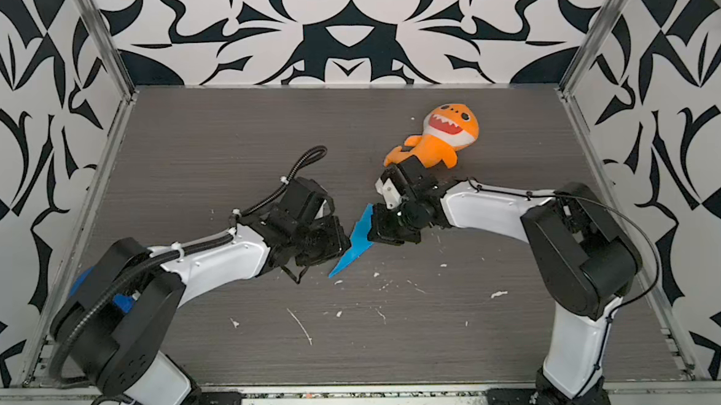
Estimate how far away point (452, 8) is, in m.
1.114
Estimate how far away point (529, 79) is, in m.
1.283
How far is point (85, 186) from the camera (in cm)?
109.8
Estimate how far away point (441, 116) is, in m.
1.065
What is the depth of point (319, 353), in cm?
82.7
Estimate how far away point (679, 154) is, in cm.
89.3
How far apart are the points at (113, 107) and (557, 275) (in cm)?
114.1
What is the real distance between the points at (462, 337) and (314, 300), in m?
0.278
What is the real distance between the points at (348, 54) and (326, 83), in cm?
11.3
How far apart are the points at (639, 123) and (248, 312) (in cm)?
91.0
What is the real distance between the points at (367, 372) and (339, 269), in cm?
18.7
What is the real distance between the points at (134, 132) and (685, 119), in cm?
121.6
